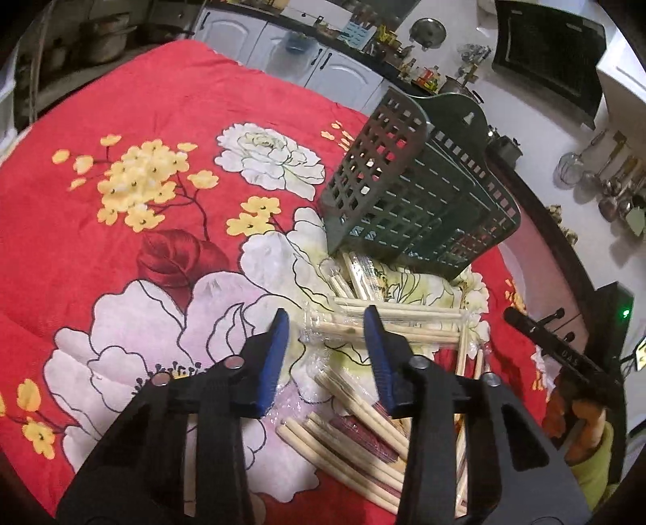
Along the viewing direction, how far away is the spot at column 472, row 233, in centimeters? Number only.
20.1
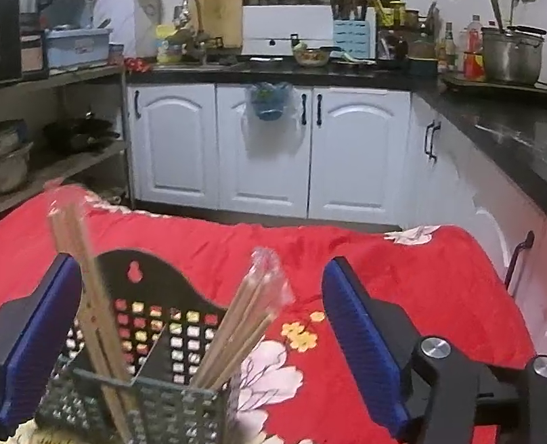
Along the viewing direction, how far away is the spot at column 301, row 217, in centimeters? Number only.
188.0
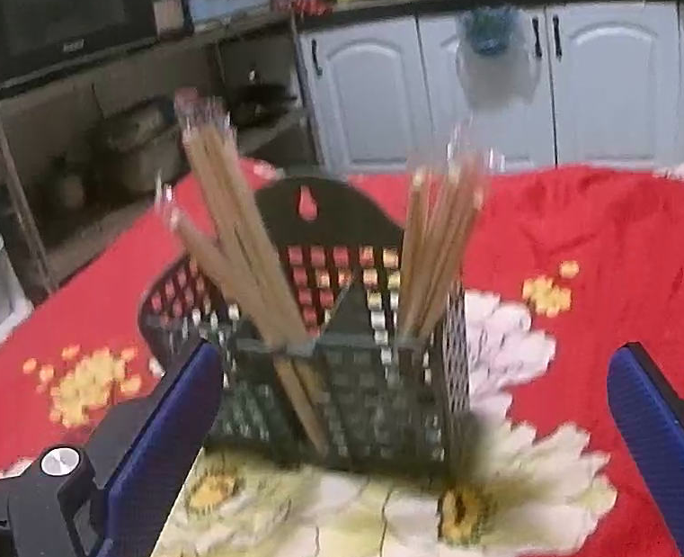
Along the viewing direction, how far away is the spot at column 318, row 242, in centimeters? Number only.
32.4
